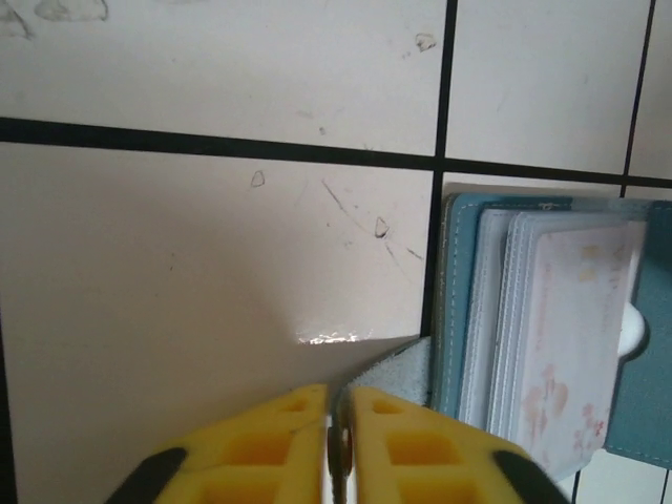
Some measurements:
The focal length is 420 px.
What is the depth value of pixel [627, 177]?
16.4 cm
does pixel [212, 335] sit further than 20 cm away from the lens
No
Please tell me whether pixel [258, 486] or pixel [155, 377] is farther from the camera.
Pixel [155, 377]
Determine the distance from pixel [212, 335] to pixel [627, 177].
16.9 cm
Work out how far pixel [355, 30] is from the camera's viewpoint.
9.5 cm
What's the distance to pixel [519, 366] from the camera position?
12.3 cm
Depth reading at pixel [488, 207]?
11.7 cm
